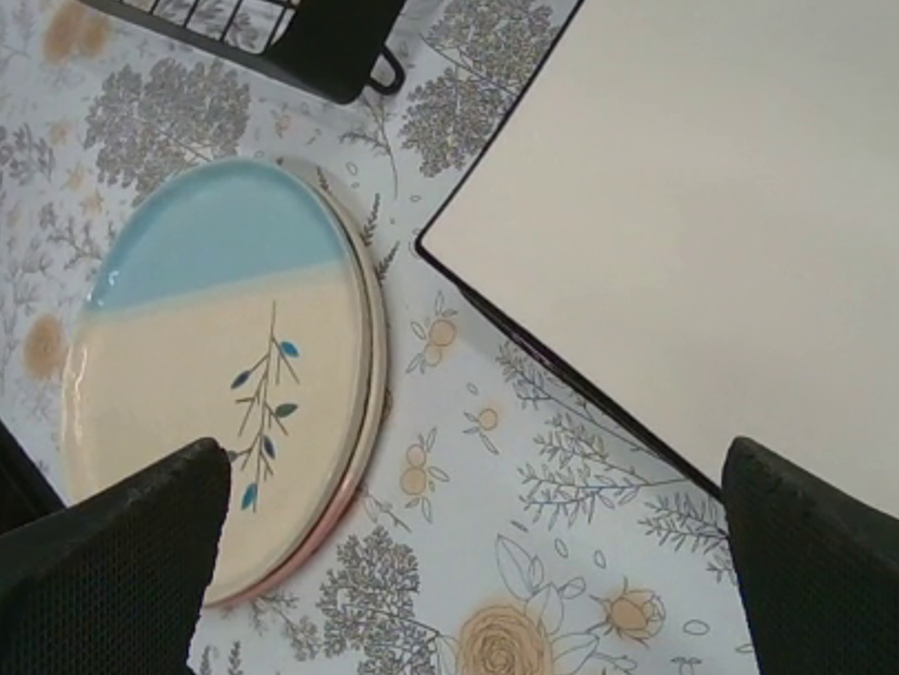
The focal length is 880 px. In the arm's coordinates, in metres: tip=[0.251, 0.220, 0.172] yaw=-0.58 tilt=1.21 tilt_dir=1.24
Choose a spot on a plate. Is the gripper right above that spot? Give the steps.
Plate: pixel (225, 325)
Spot straight below the gripper: (710, 504)
Gap right in the picture ≈ -0.231 m
Gap up in the picture ≈ 0.093 m
Picture right, in the arm's axes = (cos(yaw), sin(yaw)) = (cos(-0.58), sin(-0.58)) = (0.836, -0.548)
Picture up, in the arm's axes = (-sin(yaw), cos(yaw)) = (0.548, 0.836)
Move = gap right × picture right + gap up × picture up = -0.231 × (0.836, -0.548) + 0.093 × (0.548, 0.836) = (-0.142, 0.204) m
Target = tip + move = (0.251, 0.220) + (-0.142, 0.204) = (0.109, 0.424) m
Length of the move = √((-0.142)² + 0.204²) = 0.249 m
Lined up (within 0.02 m)? 0.249 ≥ 0.02, so no
